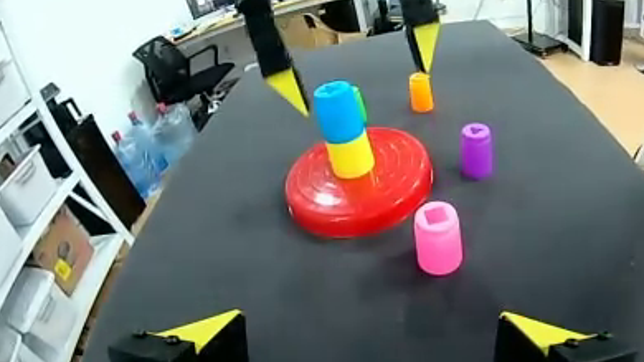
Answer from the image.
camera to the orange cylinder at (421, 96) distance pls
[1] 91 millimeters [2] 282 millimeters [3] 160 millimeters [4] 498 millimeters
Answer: 4
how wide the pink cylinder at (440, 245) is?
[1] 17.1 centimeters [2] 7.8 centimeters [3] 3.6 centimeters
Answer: 3
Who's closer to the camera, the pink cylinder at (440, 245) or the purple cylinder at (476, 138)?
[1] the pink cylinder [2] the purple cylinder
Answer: 1
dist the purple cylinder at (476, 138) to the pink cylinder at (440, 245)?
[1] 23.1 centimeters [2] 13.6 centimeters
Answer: 2
